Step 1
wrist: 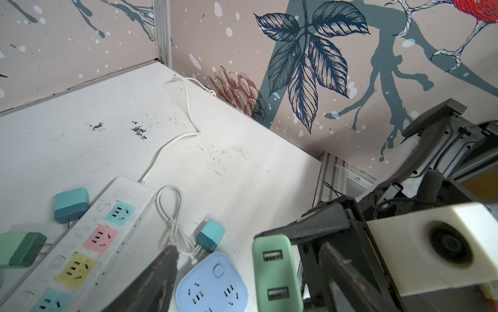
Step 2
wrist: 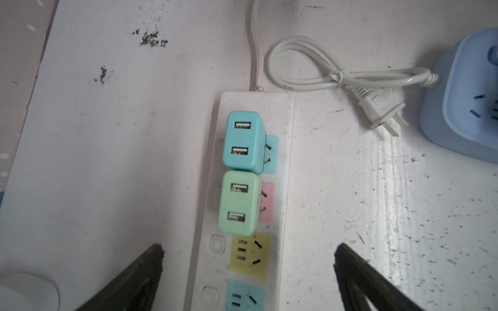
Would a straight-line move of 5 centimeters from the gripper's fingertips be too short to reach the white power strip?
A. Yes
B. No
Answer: A
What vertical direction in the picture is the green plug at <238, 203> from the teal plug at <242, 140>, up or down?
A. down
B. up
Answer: A
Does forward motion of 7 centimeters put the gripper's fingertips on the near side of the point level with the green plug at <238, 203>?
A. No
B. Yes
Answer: A
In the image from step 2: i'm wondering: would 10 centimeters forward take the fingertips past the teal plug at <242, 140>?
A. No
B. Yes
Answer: B
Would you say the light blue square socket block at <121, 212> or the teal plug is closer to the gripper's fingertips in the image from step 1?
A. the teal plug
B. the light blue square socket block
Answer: B
